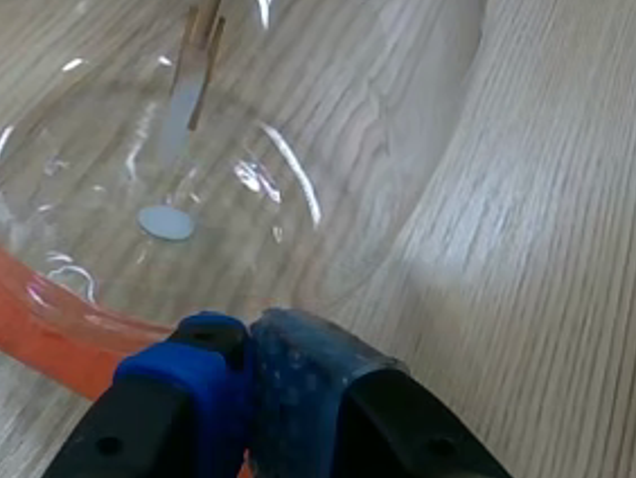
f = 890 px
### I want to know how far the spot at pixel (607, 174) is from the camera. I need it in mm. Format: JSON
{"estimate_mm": 251}

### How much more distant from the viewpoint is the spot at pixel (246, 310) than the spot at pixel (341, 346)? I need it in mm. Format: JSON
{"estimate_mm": 78}

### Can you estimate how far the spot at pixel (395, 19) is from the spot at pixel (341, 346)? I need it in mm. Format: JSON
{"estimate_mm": 171}

